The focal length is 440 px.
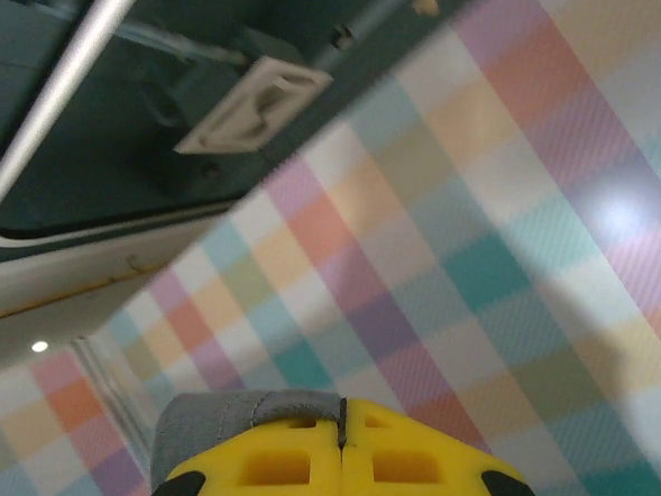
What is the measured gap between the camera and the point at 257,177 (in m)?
3.908

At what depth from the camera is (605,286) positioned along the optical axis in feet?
1.723

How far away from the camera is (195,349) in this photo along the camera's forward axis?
845 mm

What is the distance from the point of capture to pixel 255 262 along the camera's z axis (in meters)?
0.740

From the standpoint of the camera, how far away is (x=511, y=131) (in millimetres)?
535

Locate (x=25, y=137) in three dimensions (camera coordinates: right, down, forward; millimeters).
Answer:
(-1295, -469, 1876)

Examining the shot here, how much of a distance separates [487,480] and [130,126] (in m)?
3.341

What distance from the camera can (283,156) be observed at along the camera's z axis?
12.281 ft

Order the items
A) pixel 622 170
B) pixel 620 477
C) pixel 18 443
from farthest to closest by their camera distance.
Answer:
pixel 18 443 → pixel 620 477 → pixel 622 170

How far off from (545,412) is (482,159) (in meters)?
0.350

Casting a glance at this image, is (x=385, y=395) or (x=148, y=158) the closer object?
(x=385, y=395)

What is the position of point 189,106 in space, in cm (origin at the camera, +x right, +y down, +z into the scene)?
(-93.6, -93.9, 293.7)

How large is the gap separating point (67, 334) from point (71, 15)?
10.247 feet

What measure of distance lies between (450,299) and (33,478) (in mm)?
812

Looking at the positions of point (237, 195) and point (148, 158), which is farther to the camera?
point (237, 195)

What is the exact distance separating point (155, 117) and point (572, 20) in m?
2.859

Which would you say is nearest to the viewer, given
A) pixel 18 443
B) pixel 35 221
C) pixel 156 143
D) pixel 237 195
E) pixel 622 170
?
pixel 622 170

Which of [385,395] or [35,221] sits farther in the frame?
[35,221]

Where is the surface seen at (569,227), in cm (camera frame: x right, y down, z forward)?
(29.0, -2.5, 52.9)

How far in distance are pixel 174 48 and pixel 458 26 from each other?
6.992 feet

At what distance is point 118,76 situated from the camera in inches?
107.45

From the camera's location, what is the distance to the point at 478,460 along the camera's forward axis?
2.58 inches

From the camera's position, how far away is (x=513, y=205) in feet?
1.809
